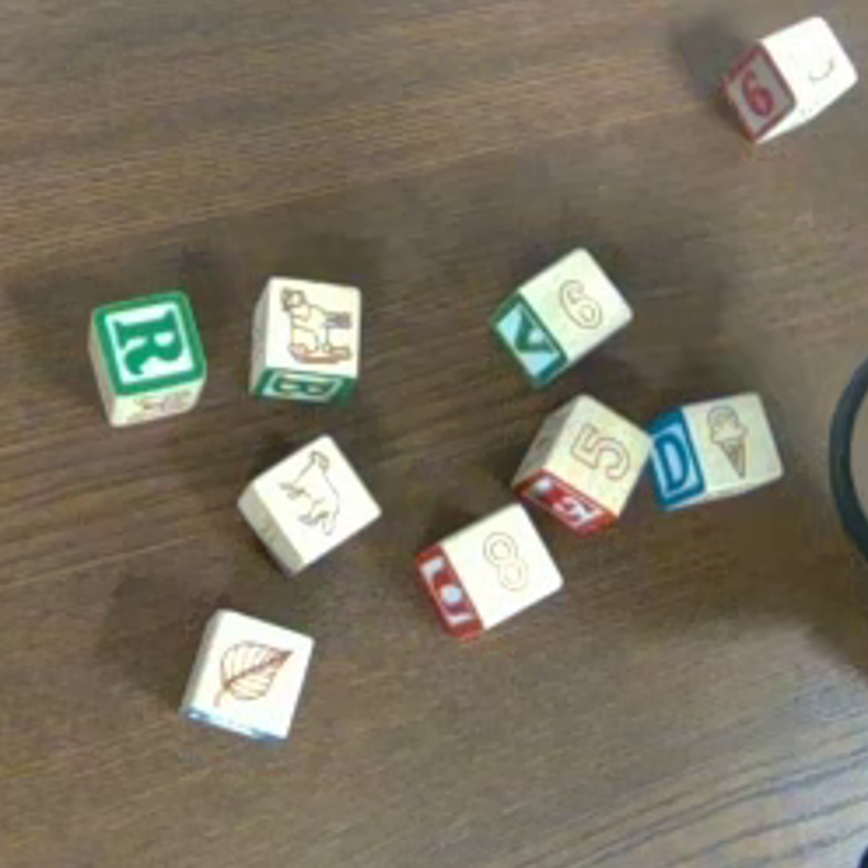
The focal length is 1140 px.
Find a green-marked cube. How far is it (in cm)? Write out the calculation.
Pixel: (145, 351)
Edges: (92, 369), (202, 347)
Size in pixels = √((202 - 92)² + (369 - 347)²) = 112 px
Actual size ≈ 3.4 cm
Distance = focal length × actual size / size in pixels = 1140 × 3.4 / 112 = 34.6 cm
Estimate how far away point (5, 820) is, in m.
0.340
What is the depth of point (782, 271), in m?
0.438
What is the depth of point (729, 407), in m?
0.384
